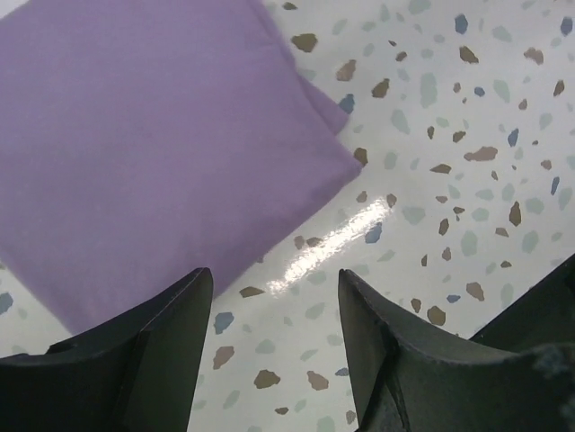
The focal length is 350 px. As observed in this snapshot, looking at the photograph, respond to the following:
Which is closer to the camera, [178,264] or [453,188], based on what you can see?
[178,264]

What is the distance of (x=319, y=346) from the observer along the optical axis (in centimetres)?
27.5

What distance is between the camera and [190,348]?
0.11m

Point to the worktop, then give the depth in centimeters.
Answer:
(449,135), 28.7 centimeters

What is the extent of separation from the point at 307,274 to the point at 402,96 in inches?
6.31

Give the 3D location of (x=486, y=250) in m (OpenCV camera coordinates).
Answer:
(0.164, 0.027, 0.296)

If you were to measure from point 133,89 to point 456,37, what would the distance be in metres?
0.26

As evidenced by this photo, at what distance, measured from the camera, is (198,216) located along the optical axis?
25.5 cm

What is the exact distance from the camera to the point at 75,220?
0.24 meters

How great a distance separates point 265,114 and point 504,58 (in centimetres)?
21.1

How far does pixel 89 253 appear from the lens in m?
0.25

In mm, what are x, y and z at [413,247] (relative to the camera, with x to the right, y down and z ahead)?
(98, 23, 285)

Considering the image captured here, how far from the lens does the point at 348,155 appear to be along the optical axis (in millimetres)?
271

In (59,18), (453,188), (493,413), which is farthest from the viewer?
(453,188)

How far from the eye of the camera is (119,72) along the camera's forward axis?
24.4cm

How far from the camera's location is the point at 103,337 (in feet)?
0.25

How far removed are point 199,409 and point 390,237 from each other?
0.650 ft

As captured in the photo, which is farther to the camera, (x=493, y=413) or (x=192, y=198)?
(x=192, y=198)
